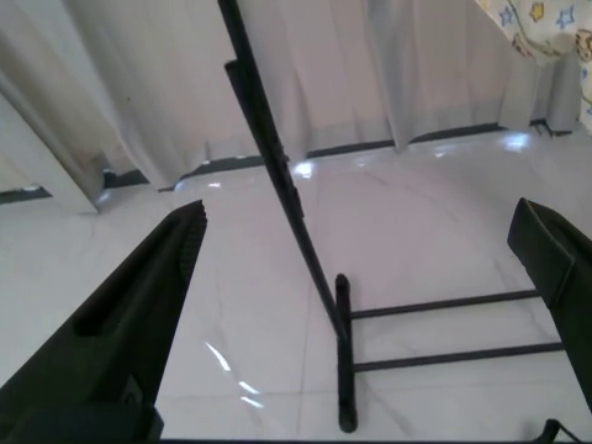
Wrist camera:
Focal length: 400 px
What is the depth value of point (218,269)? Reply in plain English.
Measured from the camera, point (218,269) is 1.30 metres away.

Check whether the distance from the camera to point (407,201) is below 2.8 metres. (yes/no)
yes

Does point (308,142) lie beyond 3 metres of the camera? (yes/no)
no

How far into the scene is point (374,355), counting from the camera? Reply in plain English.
Point (374,355) lies at roughly 0.96 metres from the camera.

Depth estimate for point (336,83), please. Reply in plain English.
From the lens, point (336,83) is about 1.38 metres away.

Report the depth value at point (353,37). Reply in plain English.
The distance between the lens and point (353,37) is 1.27 metres.

